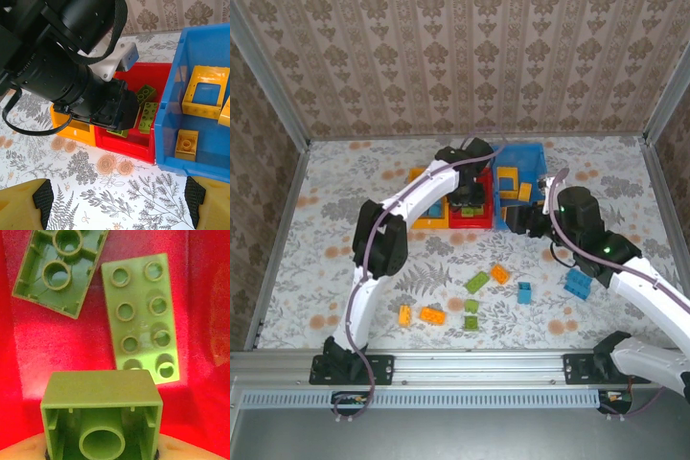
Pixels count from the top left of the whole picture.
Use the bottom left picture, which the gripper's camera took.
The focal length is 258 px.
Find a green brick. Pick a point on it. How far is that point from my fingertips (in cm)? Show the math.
Where the fingertips would meet: at (101, 448), depth ~ 9.4 cm
Green brick: at (102, 414), depth ~ 7.4 cm
Ahead = object depth - fingertip depth = 7.4 - 9.4 = -2.0 cm
Right of the fingertips ~ 0.0 cm
Down from the fingertips ~ -1.7 cm
Total distance = sqrt(ahead**2 + right**2 + down**2) = sqrt((-2.0)**2 + 0.0**2 + (-1.7)**2) = 2.6 cm
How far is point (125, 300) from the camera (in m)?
0.12
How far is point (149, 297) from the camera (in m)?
0.12
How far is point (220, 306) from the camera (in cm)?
10.8
